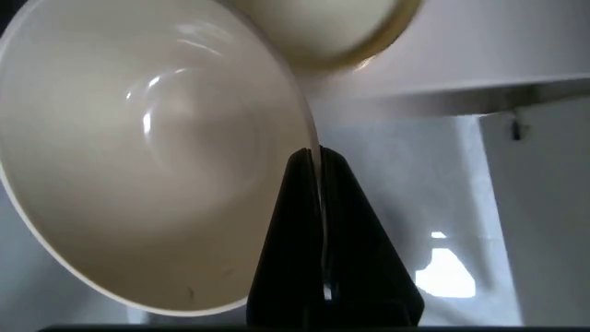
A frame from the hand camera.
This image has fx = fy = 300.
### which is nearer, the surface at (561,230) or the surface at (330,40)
surface at (330,40)

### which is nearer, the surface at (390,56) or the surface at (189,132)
surface at (189,132)

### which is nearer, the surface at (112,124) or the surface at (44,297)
surface at (112,124)

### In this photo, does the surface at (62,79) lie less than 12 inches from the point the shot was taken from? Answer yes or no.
yes

